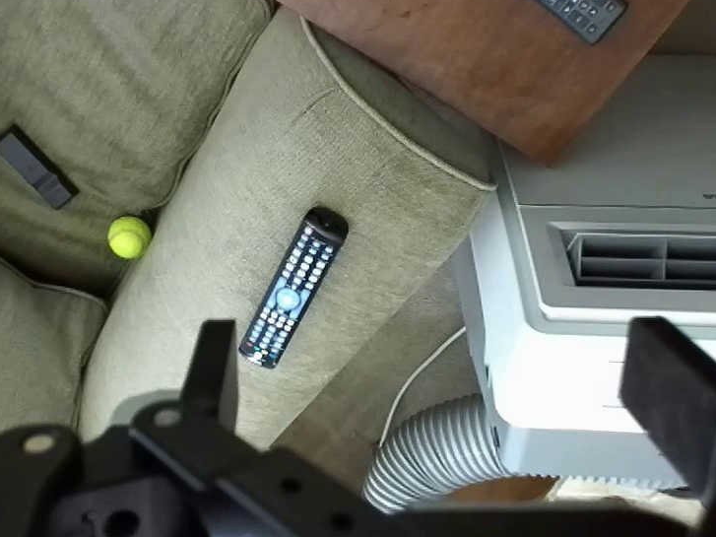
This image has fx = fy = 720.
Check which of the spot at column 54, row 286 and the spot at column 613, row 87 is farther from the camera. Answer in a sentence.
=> Of the spot at column 54, row 286 and the spot at column 613, row 87, the camera is farther from the spot at column 54, row 286.
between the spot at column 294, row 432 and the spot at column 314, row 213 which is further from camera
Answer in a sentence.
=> Between the spot at column 314, row 213 and the spot at column 294, row 432, the one that lies farther from the camera is the spot at column 294, row 432.
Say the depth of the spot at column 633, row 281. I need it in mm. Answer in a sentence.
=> The spot at column 633, row 281 appears at a camera distance of 731 millimeters.
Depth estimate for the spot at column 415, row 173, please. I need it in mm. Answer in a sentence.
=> The camera depth at the spot at column 415, row 173 is 736 millimeters.
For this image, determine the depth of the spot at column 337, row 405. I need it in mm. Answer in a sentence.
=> The photo places the spot at column 337, row 405 at a depth of 1866 millimeters.
